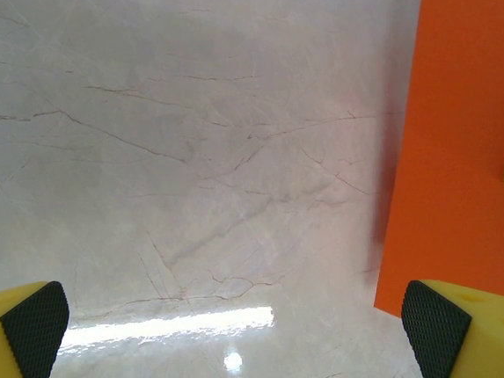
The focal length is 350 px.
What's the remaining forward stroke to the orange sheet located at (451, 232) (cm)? Looks like 8.4 cm.
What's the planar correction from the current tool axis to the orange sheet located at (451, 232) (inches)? Move 4.7 in to the right and 1.6 in down.
